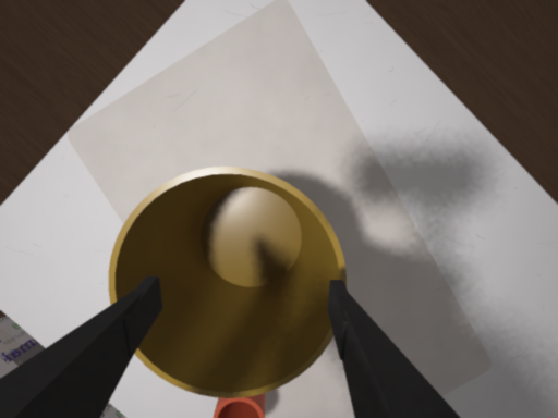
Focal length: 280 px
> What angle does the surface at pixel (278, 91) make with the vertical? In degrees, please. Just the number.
90
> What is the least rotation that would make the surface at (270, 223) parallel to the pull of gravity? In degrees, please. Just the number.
90
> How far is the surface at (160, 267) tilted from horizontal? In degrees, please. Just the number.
88
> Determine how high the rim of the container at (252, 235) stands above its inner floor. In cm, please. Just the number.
15
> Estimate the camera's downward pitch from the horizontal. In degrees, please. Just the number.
85
